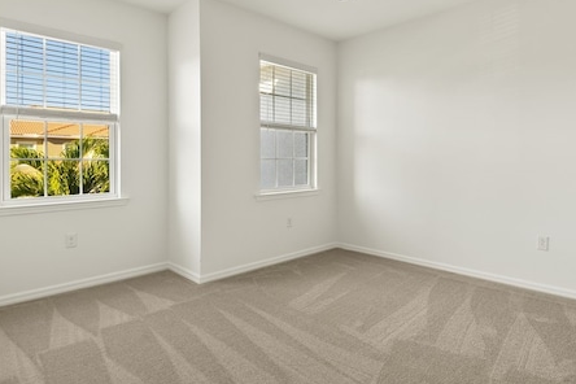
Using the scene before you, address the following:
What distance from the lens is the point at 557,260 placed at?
3.11 metres

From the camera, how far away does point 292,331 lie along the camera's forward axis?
2.64 m

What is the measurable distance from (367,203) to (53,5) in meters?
3.64

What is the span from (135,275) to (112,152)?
1.21 meters

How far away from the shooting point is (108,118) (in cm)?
364

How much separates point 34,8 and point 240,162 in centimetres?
212

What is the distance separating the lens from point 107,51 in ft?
11.9

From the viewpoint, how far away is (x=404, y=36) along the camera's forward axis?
404 cm

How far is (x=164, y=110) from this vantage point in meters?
3.95

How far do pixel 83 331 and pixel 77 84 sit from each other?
82.2 inches

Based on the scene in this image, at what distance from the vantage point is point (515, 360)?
2.18 meters

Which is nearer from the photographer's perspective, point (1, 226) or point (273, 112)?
point (1, 226)

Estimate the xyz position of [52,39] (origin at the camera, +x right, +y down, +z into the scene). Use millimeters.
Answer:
(-1985, -1306, 3309)

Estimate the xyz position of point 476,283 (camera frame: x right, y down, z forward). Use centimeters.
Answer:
(176, 84, 346)

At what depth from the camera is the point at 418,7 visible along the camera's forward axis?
358 cm

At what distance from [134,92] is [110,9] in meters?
0.77

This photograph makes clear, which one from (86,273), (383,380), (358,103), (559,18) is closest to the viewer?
(383,380)

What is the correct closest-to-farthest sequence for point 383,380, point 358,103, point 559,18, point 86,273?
point 383,380 < point 559,18 < point 86,273 < point 358,103

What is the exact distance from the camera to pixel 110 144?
3.72m

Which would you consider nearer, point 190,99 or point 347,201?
point 190,99

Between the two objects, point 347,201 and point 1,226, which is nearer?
point 1,226

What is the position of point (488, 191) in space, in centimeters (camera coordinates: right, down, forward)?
(192, -1, 350)

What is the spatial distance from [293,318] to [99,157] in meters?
2.37
